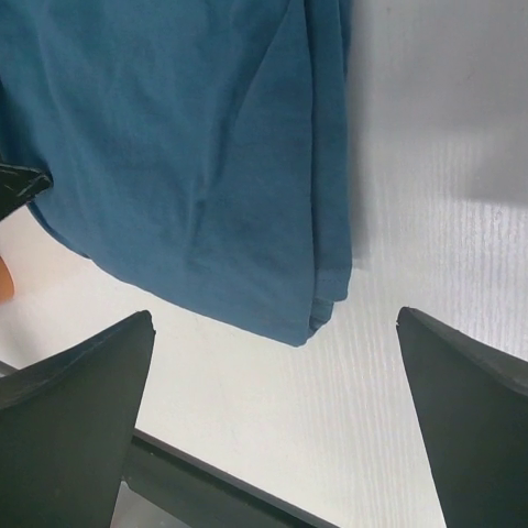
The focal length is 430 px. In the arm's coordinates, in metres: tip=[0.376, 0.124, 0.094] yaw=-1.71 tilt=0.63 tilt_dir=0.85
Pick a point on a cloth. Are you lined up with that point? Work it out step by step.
Cloth: pixel (183, 121)
Going straight down, the gripper lands at: (346, 247)
Offset right in the picture ~ -0.078 m
Offset up in the picture ~ 0.050 m
Picture right, in the arm's axes = (cos(yaw), sin(yaw)) = (cos(-1.71), sin(-1.71)) = (-0.139, -0.990)
Picture up, in the arm's axes = (-sin(yaw), cos(yaw)) = (0.990, -0.139)
Move = offset right * picture right + offset up * picture up = -0.078 * (-0.139, -0.990) + 0.050 * (0.990, -0.139) = (0.060, 0.070) m
Goal = tip + move = (0.376, 0.124) + (0.060, 0.070) = (0.436, 0.194) m
Distance to move = sqrt(0.060**2 + 0.070**2) = 0.092 m
Lined up (within 0.02 m)? 0.092 >= 0.02, so no
